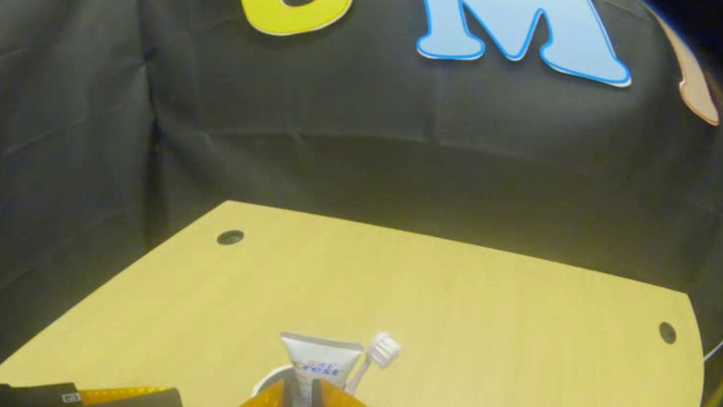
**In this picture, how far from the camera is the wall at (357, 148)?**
Depth: 657 mm.

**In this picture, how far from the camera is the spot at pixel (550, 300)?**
Depth: 396 mm.

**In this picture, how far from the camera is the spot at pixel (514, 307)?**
Depth: 389 mm.

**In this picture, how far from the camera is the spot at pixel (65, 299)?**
Depth: 522 mm.

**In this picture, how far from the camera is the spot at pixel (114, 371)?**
Depth: 239 mm.

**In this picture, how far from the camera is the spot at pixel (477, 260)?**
Depth: 502 mm.

